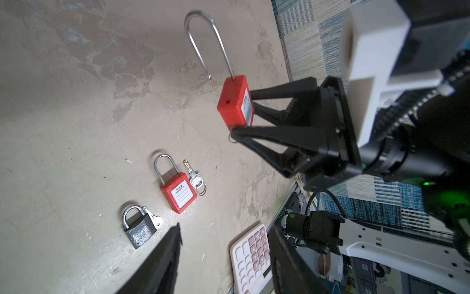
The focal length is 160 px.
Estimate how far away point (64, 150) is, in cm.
18.2
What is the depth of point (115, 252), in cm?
20.9
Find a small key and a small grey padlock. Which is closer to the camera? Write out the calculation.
Small key: pixel (196, 181), depth ≈ 29.6 cm
Small grey padlock: pixel (141, 230), depth ≈ 22.0 cm
Compare the depths: 22.0 < 29.6
Closer: small grey padlock
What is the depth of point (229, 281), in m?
0.338
